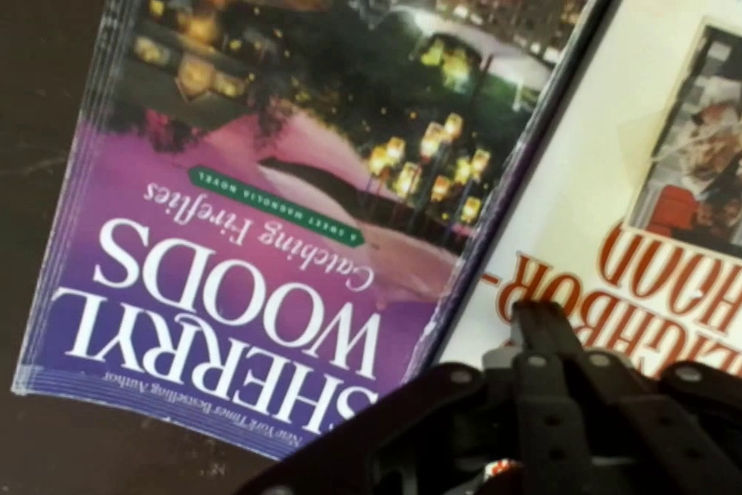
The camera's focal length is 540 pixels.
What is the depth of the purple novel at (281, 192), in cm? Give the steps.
Actual size ≈ 13.5 cm
Opposite edges: (74, 141), (480, 242)
Size in pixels = √((480 - 74)² + (242 - 141)²) = 418 px
Depth = focal length · actual size / size in pixels = 540 · 13.5 / 418 = 17.4 cm
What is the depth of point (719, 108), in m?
0.16
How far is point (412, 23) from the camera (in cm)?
16.1
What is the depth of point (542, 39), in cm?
16.0
